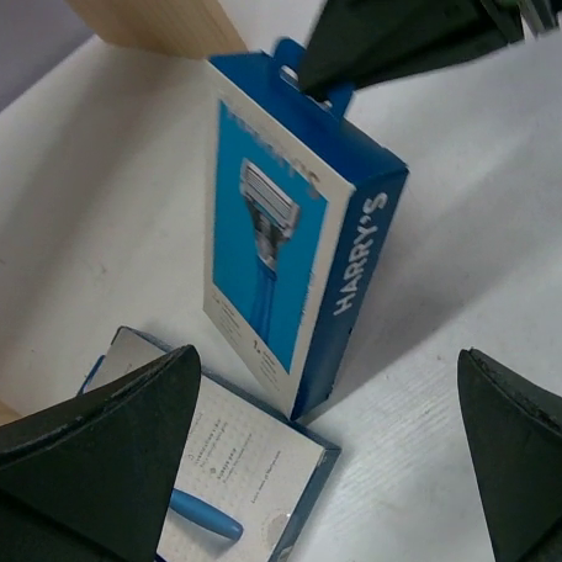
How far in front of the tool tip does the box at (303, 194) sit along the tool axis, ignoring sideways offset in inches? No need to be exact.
3 in
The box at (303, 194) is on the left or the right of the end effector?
Left
